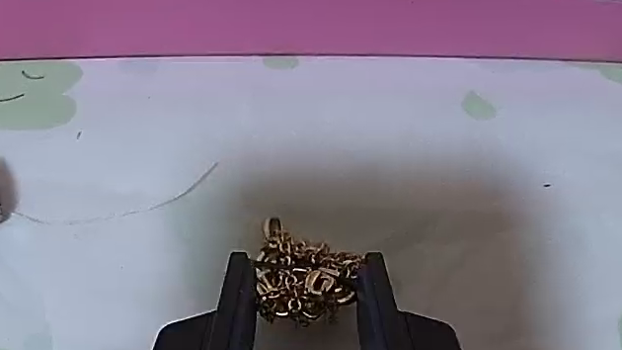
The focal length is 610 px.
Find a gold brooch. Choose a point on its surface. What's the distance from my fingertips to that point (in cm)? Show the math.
Where the fingertips would meet: at (303, 283), depth ≈ 13.1 cm
Gold brooch: at (303, 281), depth ≈ 12.9 cm
Forward = object depth - fingertip depth = 12.9 - 13.1 = -0.2 cm
Right of the fingertips ≈ 0.0 cm
Down from the fingertips ≈ -0.1 cm
Total distance = √(forward² + right² + down²) = √((-0.2)² + 0.0² + (-0.1)²) = 0.2 cm
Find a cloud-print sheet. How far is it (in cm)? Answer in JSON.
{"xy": [550, 281], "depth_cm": 14.7}
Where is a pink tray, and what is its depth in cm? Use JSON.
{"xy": [621, 4], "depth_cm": 19.4}
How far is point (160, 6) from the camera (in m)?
0.172
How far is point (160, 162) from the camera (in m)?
0.160
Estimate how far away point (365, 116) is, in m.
0.181
